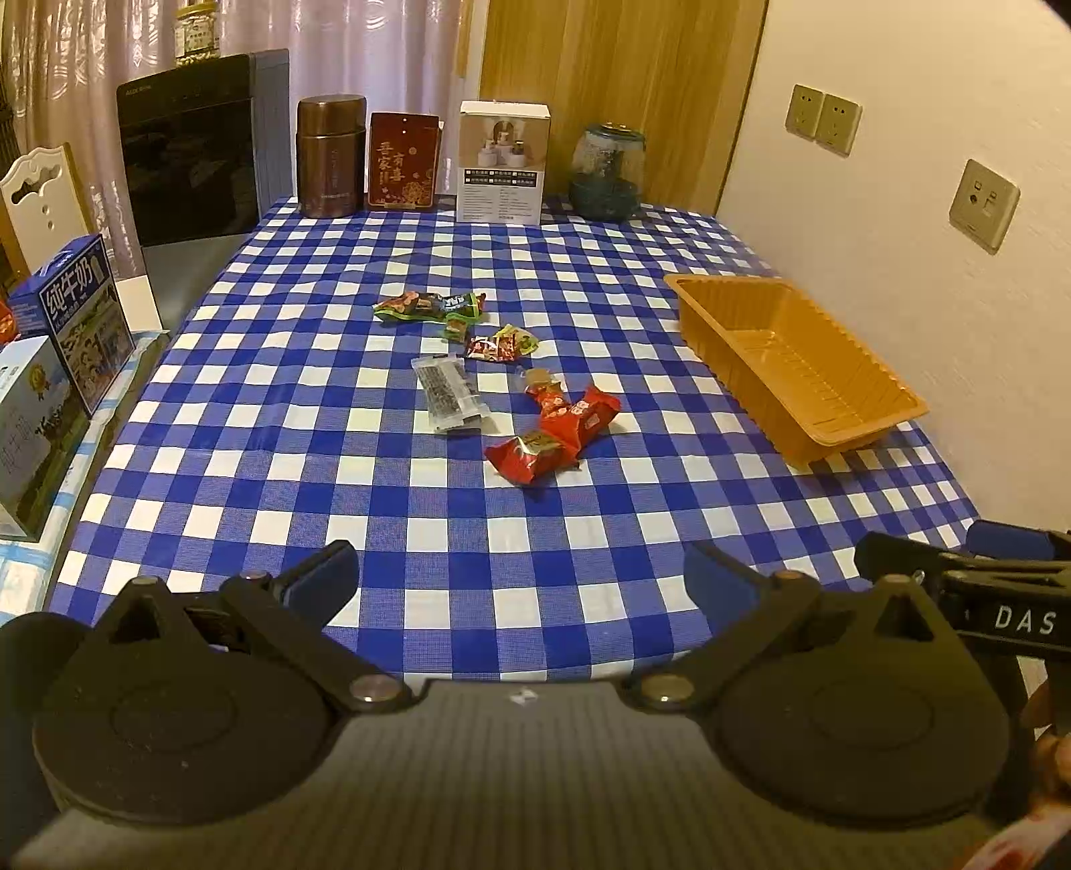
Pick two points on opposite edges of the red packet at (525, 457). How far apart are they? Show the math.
Actual size: about 5.0 cm
Edges: (497, 470), (562, 443)
Apparent size = sqrt((562 - 497)^2 + (470 - 443)^2) = 70 px
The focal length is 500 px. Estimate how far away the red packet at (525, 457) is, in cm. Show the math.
Distance from the camera = focal length * actual size / apparent size = 500 * 5.0 / 70 = 35.7 cm
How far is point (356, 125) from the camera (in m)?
0.627
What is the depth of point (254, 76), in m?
0.645
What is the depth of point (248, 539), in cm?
29.2
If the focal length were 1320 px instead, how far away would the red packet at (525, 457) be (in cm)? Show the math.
Distance from the camera = focal length * actual size / apparent size = 1320 * 5.0 / 70 = 94.3 cm
